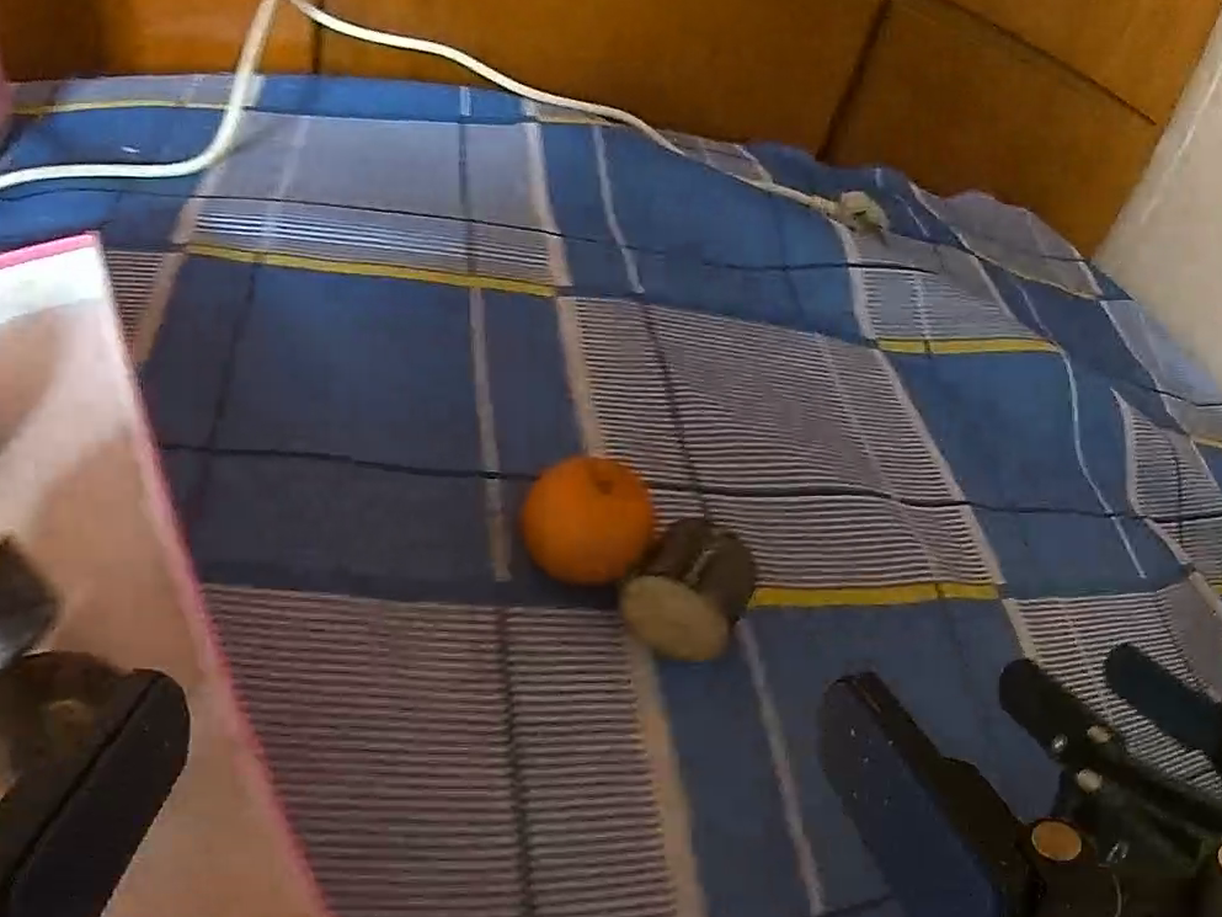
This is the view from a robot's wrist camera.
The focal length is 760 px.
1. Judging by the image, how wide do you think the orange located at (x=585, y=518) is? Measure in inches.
approximately 1.5 inches
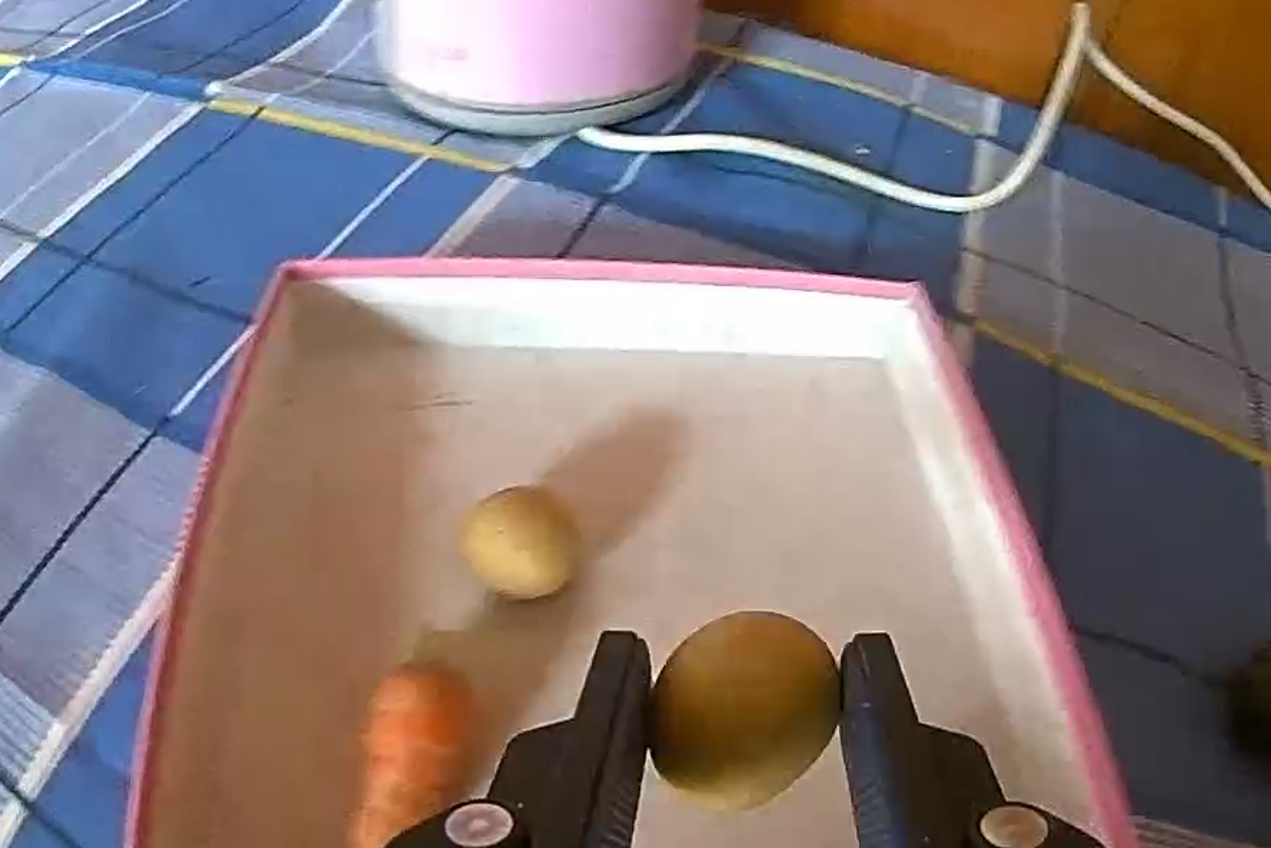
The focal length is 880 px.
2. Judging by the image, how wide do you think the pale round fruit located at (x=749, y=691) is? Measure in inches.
approximately 0.9 inches
